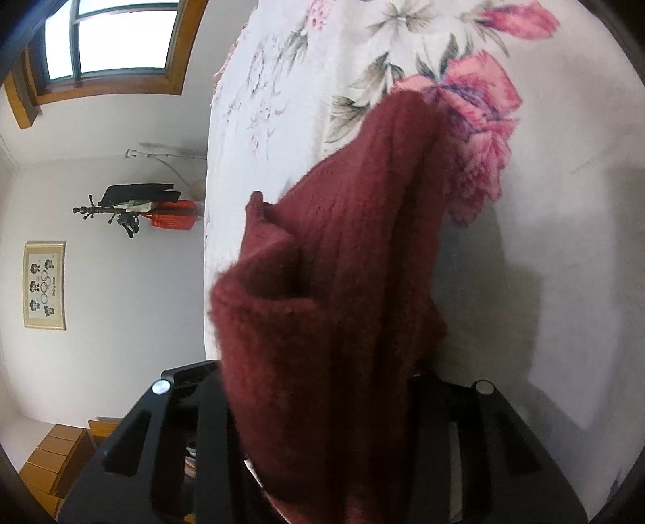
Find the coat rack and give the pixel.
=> (129,210)
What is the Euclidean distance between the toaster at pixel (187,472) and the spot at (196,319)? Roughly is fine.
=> The camera can't see the toaster from here.
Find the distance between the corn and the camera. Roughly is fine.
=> I'd need a view that shows the corn, and this one doesn't.
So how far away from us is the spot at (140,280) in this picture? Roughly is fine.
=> About 1.9 meters
